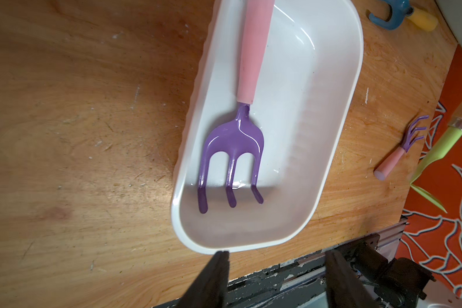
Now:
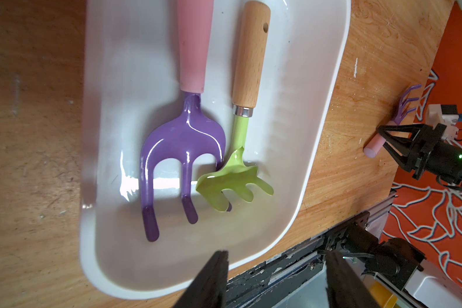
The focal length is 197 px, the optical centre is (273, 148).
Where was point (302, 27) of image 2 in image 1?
[324, 61]
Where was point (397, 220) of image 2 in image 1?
[408, 249]
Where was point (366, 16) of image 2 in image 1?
[376, 55]
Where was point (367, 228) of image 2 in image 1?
[377, 251]
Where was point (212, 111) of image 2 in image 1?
[256, 119]
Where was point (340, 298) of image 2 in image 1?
on the gripper
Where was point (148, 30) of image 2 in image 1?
[218, 59]
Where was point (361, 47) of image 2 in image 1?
[372, 79]
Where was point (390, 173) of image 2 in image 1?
[401, 197]
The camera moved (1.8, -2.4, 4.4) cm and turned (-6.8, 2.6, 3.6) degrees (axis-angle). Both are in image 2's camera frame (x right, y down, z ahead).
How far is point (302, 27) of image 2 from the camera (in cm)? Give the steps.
In image 1: (324, 61)
Lens distortion: small, but non-square pixels can throw off triangulation
Depth ≈ 19.1 cm
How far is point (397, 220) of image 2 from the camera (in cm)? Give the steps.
In image 1: (408, 249)
Lens distortion: small, but non-square pixels can throw off triangulation
Depth ≈ 69.6 cm
